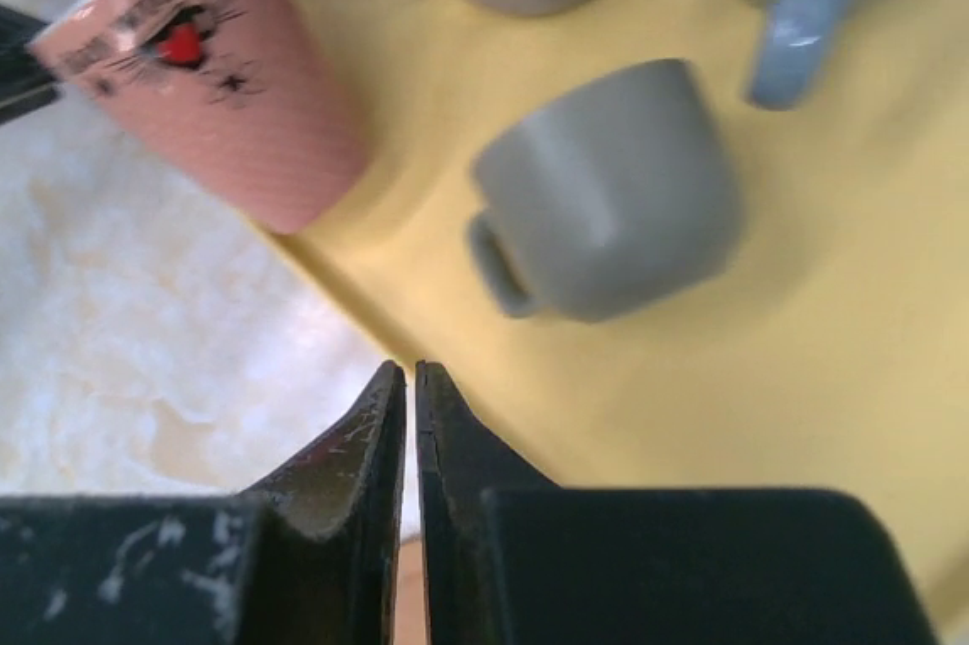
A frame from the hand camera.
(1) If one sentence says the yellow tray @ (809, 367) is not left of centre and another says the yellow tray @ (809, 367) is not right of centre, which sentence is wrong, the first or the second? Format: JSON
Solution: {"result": "the second"}
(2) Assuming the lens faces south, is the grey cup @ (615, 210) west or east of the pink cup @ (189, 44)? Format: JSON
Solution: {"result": "west"}
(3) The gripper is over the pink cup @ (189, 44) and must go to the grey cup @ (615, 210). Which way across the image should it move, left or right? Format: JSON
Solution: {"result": "right"}
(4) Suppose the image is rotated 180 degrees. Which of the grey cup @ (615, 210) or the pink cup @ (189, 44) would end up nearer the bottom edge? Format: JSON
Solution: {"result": "the pink cup"}
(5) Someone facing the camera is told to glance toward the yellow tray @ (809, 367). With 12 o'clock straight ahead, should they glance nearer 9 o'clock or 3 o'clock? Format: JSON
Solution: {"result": "9 o'clock"}
